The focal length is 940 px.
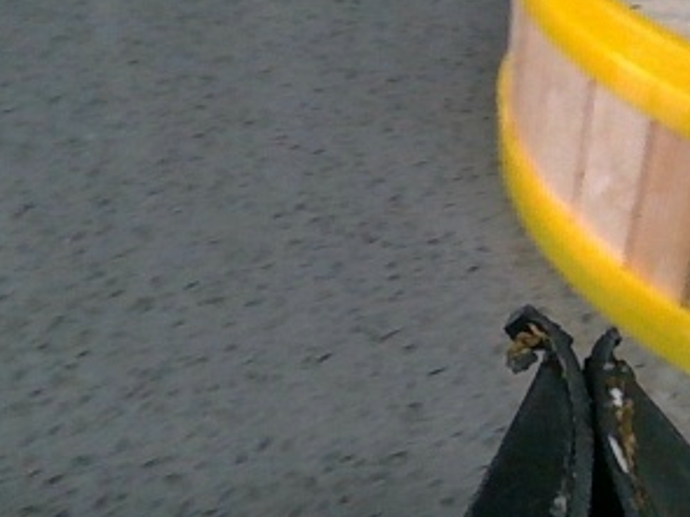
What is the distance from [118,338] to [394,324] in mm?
57

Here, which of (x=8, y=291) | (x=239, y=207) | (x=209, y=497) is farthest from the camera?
(x=239, y=207)

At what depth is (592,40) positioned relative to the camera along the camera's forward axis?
0.568ft

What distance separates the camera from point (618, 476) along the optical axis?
7.8 cm

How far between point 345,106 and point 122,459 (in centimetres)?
13.2

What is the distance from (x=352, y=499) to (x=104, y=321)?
0.071 meters

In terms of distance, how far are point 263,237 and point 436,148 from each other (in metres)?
0.058

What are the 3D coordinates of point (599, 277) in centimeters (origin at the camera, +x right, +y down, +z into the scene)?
(5.4, 0.4, 19.6)

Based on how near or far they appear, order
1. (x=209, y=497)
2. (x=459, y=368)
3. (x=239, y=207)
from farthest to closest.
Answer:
(x=239, y=207) > (x=459, y=368) > (x=209, y=497)

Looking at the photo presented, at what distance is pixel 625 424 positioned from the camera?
8.3cm

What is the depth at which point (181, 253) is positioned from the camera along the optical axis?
223mm

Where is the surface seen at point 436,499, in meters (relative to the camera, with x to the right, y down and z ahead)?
(0.016, 0.042, 0.167)

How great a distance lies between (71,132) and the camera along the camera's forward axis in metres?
0.268

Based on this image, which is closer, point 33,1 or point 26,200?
point 26,200

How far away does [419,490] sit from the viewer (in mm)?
169

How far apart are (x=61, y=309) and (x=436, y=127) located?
112 mm

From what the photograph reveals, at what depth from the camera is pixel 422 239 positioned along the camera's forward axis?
225 mm

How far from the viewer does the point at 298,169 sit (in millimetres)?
250

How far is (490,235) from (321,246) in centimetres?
4.0

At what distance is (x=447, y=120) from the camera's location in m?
0.267

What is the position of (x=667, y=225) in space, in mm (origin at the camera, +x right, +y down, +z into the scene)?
(62, -6, 174)

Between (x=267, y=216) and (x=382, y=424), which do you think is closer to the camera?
(x=382, y=424)

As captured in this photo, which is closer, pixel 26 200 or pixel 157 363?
pixel 157 363
